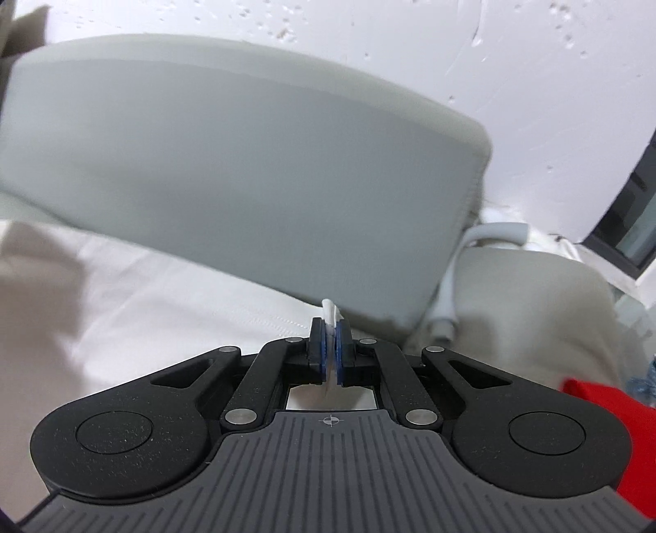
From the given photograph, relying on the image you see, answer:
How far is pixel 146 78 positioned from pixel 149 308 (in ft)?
0.845

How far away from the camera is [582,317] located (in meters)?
0.270

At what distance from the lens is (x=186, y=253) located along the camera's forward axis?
32.2cm

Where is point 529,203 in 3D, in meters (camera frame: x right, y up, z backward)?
(0.322, 0.094, -0.427)

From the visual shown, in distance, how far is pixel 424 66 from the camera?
13.11 inches

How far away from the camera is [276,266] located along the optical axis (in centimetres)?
32.4

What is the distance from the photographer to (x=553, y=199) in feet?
1.361

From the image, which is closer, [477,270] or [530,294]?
[530,294]

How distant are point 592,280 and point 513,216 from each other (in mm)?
167

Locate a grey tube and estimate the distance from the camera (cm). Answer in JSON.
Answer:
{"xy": [447, 295], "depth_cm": 33.0}

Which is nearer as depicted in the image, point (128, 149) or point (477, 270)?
point (128, 149)

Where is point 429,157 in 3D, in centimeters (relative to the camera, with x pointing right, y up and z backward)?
(9.4, 10.3, -28.5)

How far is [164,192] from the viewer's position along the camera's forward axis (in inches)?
11.78

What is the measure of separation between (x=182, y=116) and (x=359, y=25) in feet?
0.813

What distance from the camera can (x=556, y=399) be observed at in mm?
55

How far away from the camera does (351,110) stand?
0.270 meters

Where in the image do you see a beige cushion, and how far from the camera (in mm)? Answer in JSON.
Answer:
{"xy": [533, 312], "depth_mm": 291}

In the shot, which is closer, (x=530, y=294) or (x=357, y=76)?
(x=357, y=76)

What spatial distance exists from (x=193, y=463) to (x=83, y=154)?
1.401 feet
